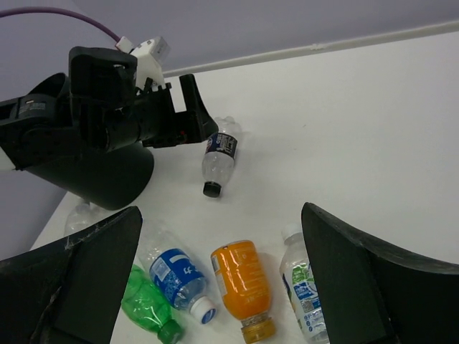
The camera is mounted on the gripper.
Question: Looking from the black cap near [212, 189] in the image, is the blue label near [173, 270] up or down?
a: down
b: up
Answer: a

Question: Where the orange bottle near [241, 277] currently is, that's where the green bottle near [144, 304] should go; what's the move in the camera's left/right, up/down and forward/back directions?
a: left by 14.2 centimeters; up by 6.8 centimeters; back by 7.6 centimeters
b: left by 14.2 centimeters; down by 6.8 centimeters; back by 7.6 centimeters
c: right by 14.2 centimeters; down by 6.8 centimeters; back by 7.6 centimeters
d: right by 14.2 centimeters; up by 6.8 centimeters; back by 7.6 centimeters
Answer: d

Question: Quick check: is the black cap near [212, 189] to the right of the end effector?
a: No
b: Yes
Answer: a

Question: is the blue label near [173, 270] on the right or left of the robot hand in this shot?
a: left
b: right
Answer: a

